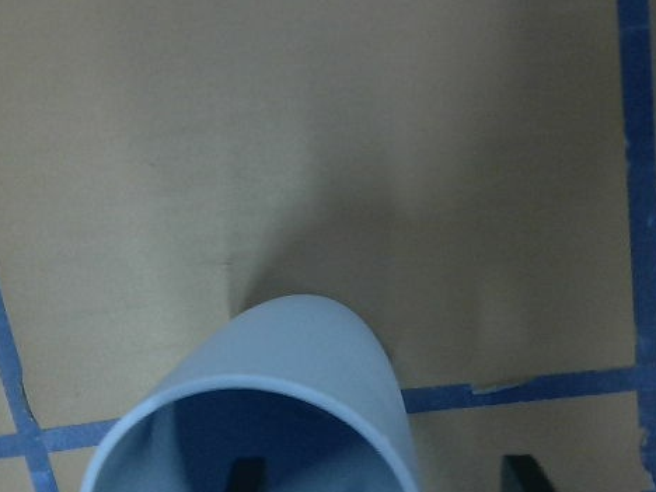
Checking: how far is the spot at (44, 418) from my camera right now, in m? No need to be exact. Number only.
0.26
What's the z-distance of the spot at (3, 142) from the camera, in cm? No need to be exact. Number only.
23
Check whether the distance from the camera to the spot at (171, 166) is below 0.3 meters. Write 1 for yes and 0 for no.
1
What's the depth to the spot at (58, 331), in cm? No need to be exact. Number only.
25
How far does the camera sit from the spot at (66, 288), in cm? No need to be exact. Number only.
24
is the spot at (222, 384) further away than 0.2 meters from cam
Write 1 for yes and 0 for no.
0
